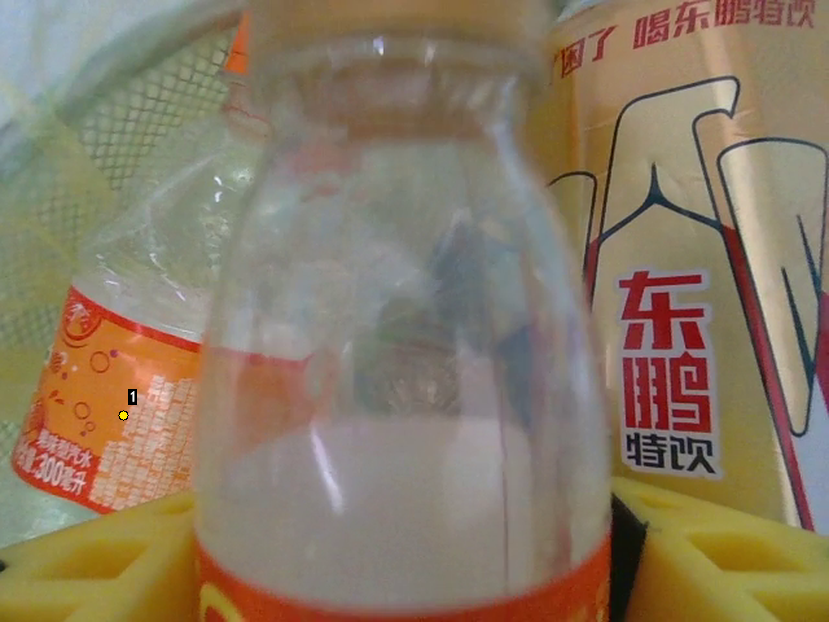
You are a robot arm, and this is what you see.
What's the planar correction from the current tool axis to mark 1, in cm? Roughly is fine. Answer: 6 cm to the left, 1 cm up.
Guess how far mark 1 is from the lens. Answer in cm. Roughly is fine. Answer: 10 cm.
